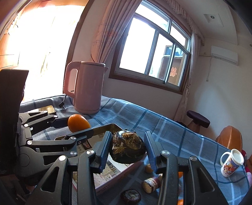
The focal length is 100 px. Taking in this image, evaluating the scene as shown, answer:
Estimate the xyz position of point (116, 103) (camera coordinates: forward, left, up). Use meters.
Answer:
(0.487, 0.052, 0.024)

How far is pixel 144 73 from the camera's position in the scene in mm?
1412

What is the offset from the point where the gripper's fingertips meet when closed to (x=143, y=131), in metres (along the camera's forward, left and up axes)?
(0.235, -0.064, -0.050)

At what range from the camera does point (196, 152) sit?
0.947 ft

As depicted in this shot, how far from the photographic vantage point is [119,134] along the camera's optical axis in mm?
105

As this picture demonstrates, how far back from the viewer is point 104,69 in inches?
15.53

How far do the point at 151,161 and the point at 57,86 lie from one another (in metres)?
1.205

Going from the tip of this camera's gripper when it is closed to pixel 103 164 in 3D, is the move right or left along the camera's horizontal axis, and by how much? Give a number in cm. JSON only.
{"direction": "left", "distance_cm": 2.1}

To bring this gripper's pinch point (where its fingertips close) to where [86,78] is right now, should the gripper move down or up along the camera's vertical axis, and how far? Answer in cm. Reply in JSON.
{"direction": "up", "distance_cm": 16.2}

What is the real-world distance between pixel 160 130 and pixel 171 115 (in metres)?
2.043

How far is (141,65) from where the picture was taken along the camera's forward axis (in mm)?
1370

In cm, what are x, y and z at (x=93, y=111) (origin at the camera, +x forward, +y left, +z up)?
(42.2, 15.3, -1.3)

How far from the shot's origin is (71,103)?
44.8 cm

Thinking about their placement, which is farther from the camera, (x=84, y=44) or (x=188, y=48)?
(x=188, y=48)

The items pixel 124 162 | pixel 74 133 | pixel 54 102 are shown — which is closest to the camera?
pixel 124 162

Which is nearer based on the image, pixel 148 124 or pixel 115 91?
pixel 148 124

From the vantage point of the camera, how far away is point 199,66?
179.1 cm

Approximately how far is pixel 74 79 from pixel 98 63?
0.760 m

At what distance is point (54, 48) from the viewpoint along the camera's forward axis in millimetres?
671

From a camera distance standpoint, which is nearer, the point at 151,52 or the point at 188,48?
the point at 151,52

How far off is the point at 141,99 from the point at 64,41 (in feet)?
4.436

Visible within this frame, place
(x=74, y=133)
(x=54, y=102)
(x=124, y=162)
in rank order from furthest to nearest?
(x=54, y=102)
(x=74, y=133)
(x=124, y=162)

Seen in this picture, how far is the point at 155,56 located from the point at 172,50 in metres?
0.475

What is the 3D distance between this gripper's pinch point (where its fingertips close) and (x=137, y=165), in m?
0.130

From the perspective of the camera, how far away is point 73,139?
10.6 cm

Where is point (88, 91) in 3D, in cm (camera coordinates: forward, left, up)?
(38.6, 16.6, 7.2)

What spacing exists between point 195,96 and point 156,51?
151.4 cm
